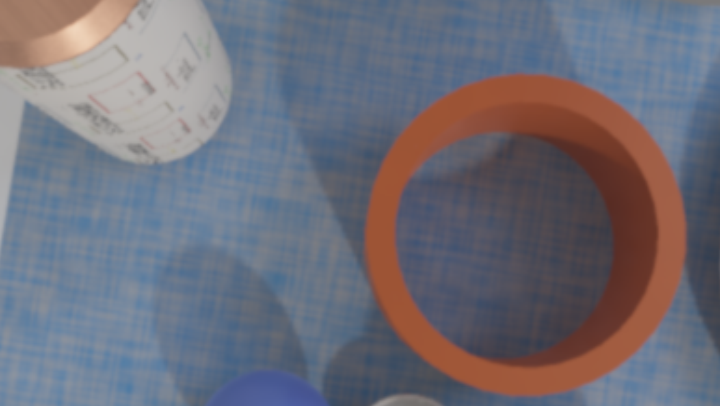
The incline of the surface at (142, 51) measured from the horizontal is 90°.
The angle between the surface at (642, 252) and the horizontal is 90°.
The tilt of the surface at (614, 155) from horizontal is 90°.
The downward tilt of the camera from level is 84°.
